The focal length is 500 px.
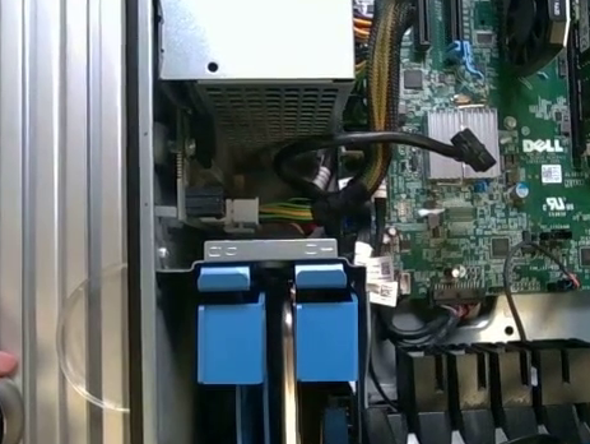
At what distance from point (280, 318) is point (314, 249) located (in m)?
0.03

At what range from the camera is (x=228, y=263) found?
0.17 metres

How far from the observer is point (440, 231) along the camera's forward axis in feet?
1.02

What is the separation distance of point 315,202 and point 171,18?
0.359 ft

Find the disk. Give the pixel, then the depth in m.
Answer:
(326,328), 0.168 m

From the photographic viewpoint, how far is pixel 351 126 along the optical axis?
0.30 m

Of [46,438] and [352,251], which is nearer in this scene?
[352,251]

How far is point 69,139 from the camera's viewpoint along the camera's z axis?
0.34 meters

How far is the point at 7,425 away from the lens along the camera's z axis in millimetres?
304

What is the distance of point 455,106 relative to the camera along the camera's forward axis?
1.041 ft

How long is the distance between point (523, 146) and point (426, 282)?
0.356 feet

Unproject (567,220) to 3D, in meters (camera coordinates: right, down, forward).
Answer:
(0.176, -0.001, 0.314)

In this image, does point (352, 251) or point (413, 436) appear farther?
point (352, 251)

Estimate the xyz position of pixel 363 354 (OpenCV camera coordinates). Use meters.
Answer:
(0.024, 0.046, 0.172)

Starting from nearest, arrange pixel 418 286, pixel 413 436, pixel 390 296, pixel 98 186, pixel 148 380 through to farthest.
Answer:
pixel 148 380
pixel 413 436
pixel 390 296
pixel 418 286
pixel 98 186

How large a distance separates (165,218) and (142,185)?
2.1 centimetres

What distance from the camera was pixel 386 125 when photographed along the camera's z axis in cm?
23.5

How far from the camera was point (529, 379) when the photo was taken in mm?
231
